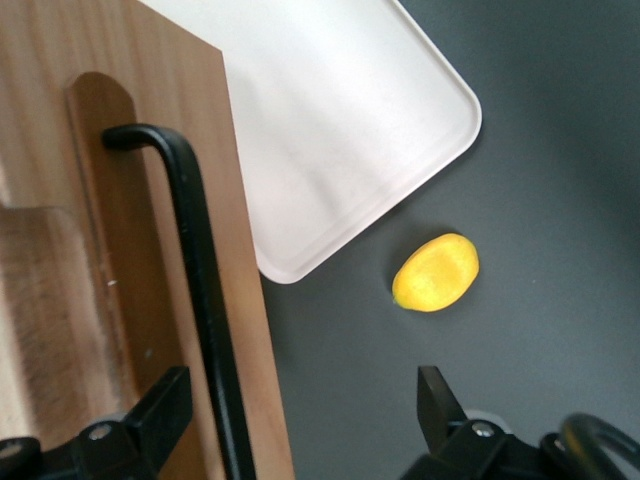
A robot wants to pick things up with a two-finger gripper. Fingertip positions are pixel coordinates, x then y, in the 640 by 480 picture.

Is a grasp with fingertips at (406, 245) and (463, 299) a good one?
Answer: Yes

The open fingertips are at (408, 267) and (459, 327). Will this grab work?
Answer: No

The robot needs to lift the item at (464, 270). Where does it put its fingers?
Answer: [[406, 243], [463, 300]]

